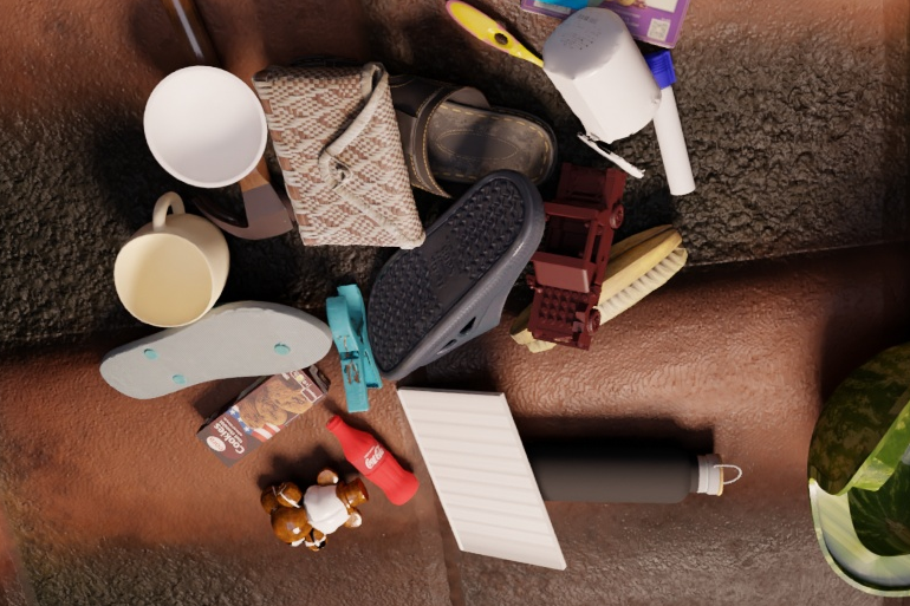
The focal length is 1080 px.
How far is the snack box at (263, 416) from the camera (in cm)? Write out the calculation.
Endpoints: (211, 450), (318, 368)
True size ≈ 14.3 cm
Size in pixels = sqrt((318 - 211)^2 + (450 - 368)^2) = 135 px
Distance = focal length * true size / size in pixels = 1080 * 14.3 / 135 = 114.4 cm
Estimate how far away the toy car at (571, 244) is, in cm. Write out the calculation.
Endpoints: (593, 167), (554, 342)
True size ≈ 16.6 cm
Size in pixels = sqrt((593 - 554)^2 + (342 - 167)^2) = 179 px
Distance = focal length * true size / size in pixels = 1080 * 16.6 / 179 = 100.2 cm
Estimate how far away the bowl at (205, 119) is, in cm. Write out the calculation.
Endpoints: (143, 127), (267, 127)
True size ≈ 11.4 cm
Size in pixels = 267 - 143 = 124 px
Distance = focal length * true size / size in pixels = 1080 * 11.4 / 124 = 99.3 cm
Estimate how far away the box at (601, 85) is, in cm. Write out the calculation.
Endpoints: (567, 17), (635, 134)
True size ≈ 12.1 cm
Size in pixels = sqrt((635 - 567)^2 + (134 - 17)^2) = 135 px
Distance = focal length * true size / size in pixels = 1080 * 12.1 / 135 = 96.8 cm
